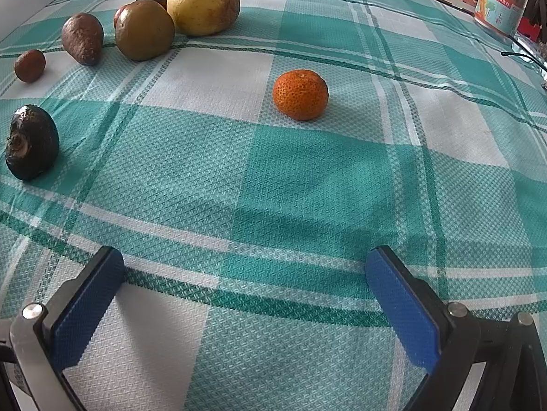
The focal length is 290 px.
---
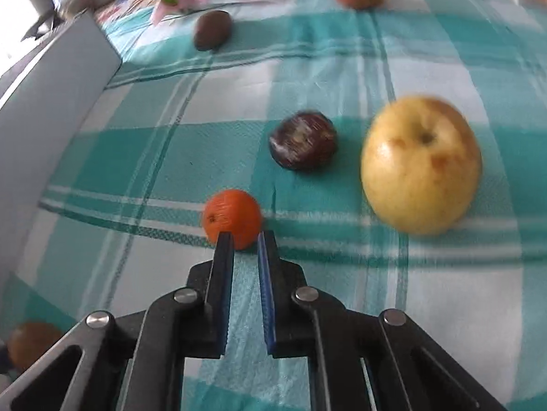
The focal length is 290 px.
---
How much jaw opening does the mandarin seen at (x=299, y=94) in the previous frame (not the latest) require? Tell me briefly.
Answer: 1.2 inches, roughly.
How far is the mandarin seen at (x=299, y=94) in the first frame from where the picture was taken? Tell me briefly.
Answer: 5.7 inches, roughly.
